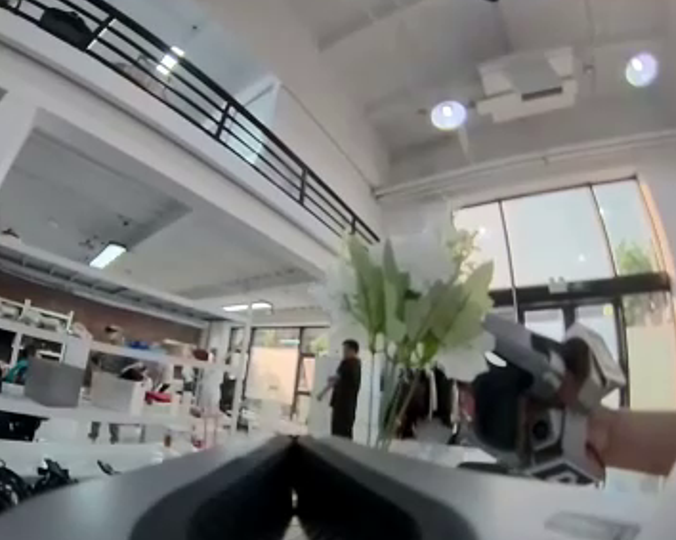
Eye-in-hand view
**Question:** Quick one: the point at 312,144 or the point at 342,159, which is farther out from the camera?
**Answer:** The point at 342,159

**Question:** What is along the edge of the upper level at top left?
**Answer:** It is a black metal railing.

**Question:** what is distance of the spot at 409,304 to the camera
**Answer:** 20 cm

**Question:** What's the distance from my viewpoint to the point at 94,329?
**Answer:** 466 cm

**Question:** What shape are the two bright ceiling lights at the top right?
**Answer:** They look round.

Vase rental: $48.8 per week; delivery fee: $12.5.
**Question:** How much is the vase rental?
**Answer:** $48.8 per week

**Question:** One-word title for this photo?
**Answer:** Workshop

